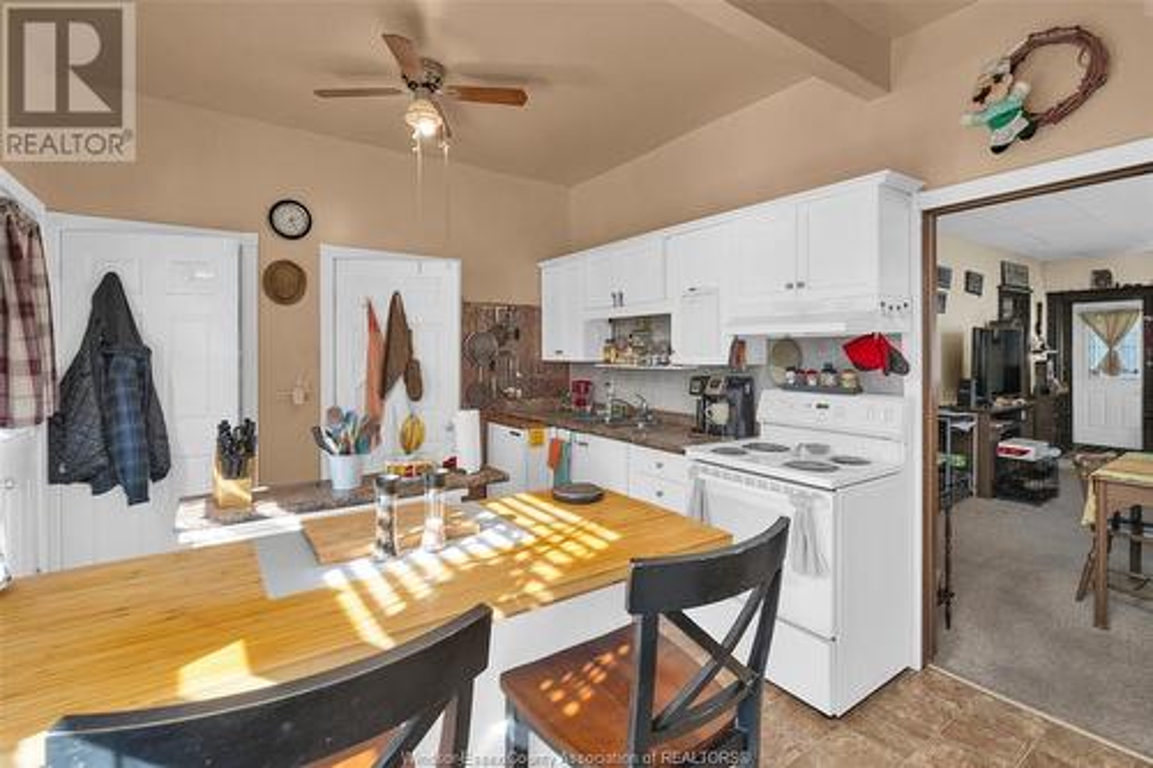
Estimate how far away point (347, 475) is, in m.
1.949
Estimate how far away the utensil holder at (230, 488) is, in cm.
175.3
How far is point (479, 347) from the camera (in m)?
4.285
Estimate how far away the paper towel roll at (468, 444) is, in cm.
215.2
